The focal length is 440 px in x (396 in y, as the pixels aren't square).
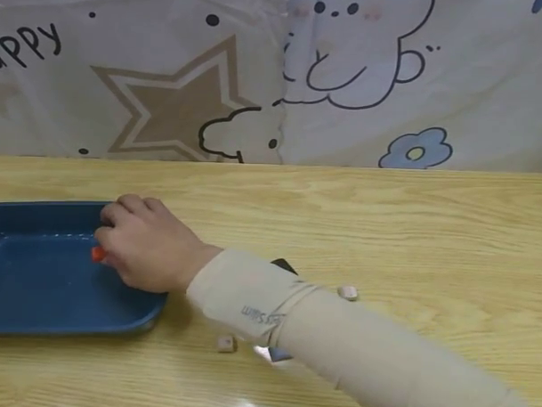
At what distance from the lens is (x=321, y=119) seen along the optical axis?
0.58m

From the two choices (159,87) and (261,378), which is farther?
(159,87)

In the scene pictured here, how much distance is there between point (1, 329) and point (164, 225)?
0.774ft

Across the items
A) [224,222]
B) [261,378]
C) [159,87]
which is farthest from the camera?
[224,222]

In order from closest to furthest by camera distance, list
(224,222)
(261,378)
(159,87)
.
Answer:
(261,378)
(159,87)
(224,222)

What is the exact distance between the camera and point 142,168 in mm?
602

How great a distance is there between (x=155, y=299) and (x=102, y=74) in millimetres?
289

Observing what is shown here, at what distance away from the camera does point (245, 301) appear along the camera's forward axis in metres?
0.32

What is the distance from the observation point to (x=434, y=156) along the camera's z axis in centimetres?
64.8

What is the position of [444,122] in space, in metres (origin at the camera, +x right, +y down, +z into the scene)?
(0.216, -0.114, 0.603)

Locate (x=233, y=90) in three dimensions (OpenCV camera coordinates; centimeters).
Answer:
(-4.6, -14.8, 52.6)

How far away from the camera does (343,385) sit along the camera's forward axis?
30.5 cm

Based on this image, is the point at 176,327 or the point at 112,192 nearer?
the point at 176,327

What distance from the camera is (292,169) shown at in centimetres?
63.4

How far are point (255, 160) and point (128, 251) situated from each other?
0.979 feet

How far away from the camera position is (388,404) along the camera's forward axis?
0.948 feet

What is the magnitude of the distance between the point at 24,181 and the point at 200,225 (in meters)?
0.26

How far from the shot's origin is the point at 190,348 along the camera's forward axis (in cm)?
45.8

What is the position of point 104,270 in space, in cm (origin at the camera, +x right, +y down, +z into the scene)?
(-19.0, 8.5, 48.2)

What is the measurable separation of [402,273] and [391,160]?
7.22 inches

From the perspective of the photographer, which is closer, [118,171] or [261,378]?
[261,378]

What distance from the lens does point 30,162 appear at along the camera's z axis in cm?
59.2

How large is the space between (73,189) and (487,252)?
0.53m
